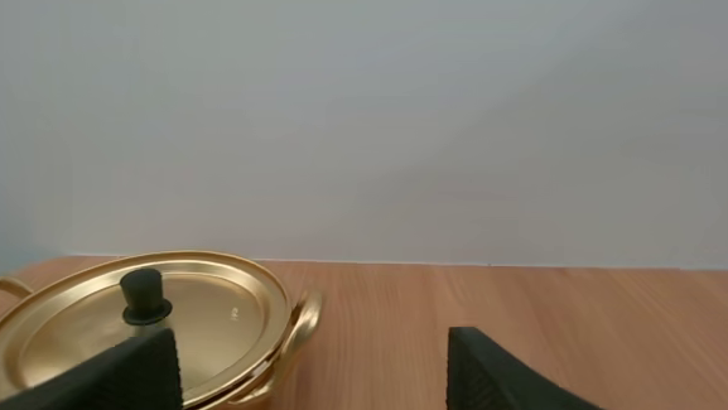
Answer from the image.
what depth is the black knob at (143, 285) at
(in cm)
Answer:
28.1 cm
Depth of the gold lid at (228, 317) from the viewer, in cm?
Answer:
29.7 cm
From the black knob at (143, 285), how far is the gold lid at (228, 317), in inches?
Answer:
2.1 in
